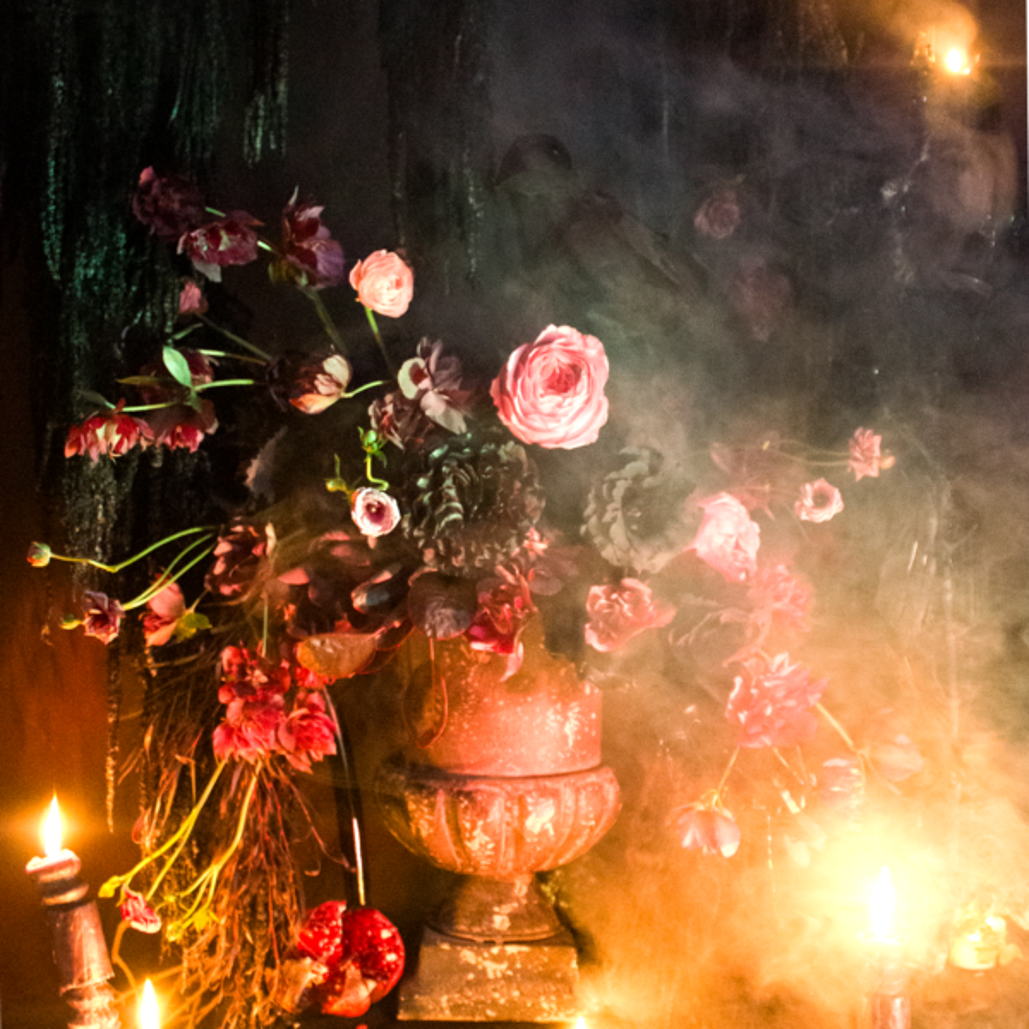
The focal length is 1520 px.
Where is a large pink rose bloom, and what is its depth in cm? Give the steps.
Location: (554, 390)
Opposite edges: (530, 441), (580, 333)
Apparent size = sqrt((580 - 530)^2 + (441 - 333)^2) = 119 px
Actual size ≈ 8.6 cm
Depth = focal length * actual size / apparent size = 1520 * 8.6 / 119 = 109.8 cm
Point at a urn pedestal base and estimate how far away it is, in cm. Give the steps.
Location: (491, 981)
Opposite edges: (402, 985), (577, 978)
Apparent size = sqrt((577 - 402)^2 + (985 - 978)^2) = 175 px
Actual size ≈ 14.1 cm
Depth = focal length * actual size / apparent size = 1520 * 14.1 / 175 = 122.5 cm
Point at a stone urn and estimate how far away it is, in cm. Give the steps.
Location: (496, 825)
Opposite edges: (489, 1021), (530, 626)
Apparent size = sqrt((530 - 489)^2 + (1021 - 626)^2) = 397 px
Actual size ≈ 30.8 cm
Depth = focal length * actual size / apparent size = 1520 * 30.8 / 397 = 117.9 cm
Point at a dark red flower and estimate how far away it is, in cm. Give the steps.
Location: (774, 702)
Opposite edges: (738, 740), (810, 673)
Apparent size = sqrt((810 - 738)^2 + (740 - 673)^2) = 98 px
Actual size ≈ 7.4 cm
Depth = focal length * actual size / apparent size = 1520 * 7.4 / 98 = 114.8 cm
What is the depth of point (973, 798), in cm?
130.8
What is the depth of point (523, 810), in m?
1.16
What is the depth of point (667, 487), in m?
1.11
